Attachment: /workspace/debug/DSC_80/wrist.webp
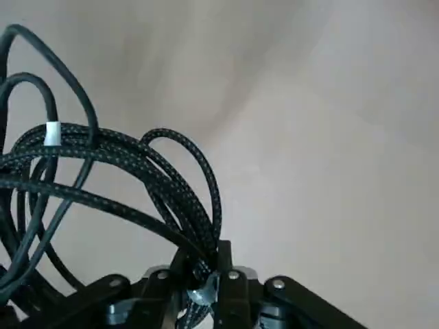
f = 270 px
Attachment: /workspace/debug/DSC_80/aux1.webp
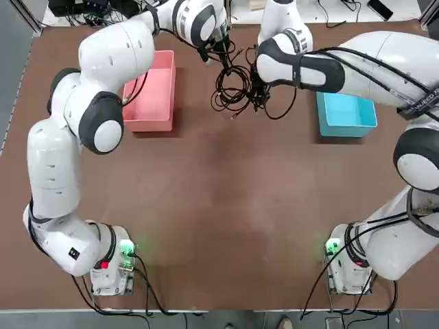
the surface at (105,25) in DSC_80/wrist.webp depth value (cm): 30.9
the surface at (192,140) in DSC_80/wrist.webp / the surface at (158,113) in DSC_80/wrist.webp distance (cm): 5.4
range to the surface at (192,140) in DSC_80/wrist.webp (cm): 34.0
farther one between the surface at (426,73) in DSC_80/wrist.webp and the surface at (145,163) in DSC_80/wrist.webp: surface at (426,73) in DSC_80/wrist.webp
